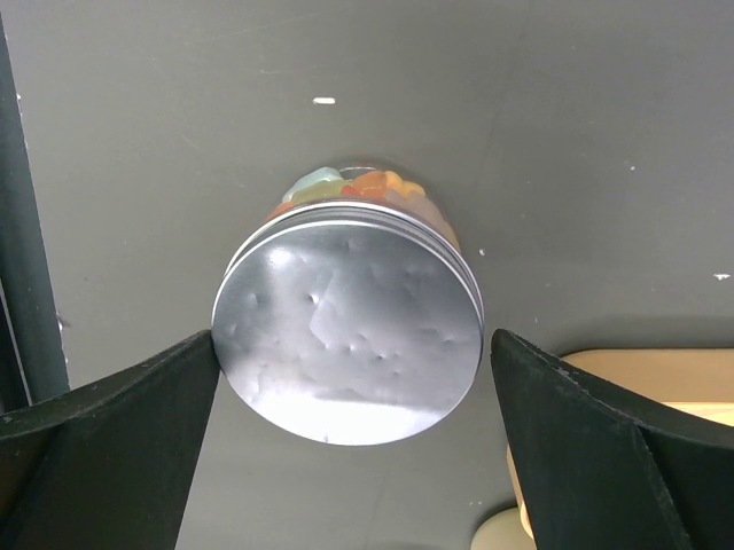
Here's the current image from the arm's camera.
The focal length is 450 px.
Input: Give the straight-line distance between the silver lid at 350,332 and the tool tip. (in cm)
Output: 1.6 cm
